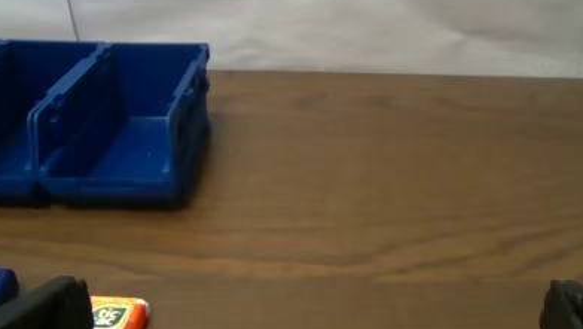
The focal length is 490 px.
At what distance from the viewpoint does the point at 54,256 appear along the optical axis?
0.35 meters

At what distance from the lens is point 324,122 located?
0.51 meters

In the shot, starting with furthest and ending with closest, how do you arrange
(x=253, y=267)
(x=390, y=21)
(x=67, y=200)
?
(x=390, y=21)
(x=67, y=200)
(x=253, y=267)

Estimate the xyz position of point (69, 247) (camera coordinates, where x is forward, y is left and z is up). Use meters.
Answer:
(0.354, 0.155, -0.058)

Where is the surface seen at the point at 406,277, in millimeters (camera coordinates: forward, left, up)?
(331, -79, -76)

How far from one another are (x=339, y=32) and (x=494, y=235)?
1.059 ft

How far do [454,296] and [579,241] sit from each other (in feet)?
0.40

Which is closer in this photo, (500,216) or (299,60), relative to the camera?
(500,216)

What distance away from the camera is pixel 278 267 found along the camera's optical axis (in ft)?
1.11

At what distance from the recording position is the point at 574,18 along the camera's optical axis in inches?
22.22

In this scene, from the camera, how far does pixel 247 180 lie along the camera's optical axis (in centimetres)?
42.4

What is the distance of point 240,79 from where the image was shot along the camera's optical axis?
0.59 metres

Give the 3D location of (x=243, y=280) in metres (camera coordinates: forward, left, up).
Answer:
(0.329, 0.031, -0.076)

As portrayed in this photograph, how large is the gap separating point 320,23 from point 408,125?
17.2 cm

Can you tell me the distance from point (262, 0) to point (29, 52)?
0.24 meters

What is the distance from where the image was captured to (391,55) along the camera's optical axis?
1.971ft

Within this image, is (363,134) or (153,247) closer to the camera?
(153,247)

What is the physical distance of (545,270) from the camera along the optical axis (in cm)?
33.6

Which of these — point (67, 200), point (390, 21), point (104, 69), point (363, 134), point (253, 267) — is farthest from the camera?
point (390, 21)

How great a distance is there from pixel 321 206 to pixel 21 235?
22.1cm

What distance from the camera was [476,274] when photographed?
1.094 ft

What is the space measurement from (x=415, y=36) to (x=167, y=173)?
36.8cm
